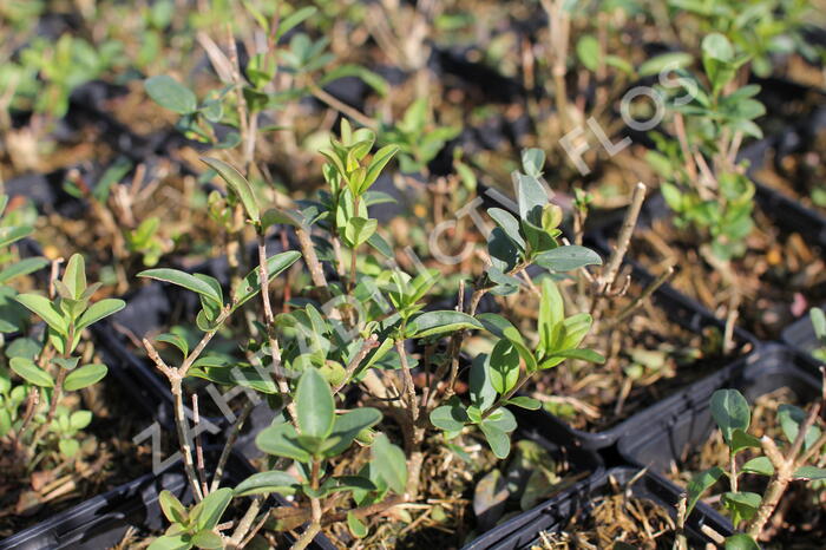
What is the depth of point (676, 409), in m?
0.88
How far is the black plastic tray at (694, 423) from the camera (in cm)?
83.6
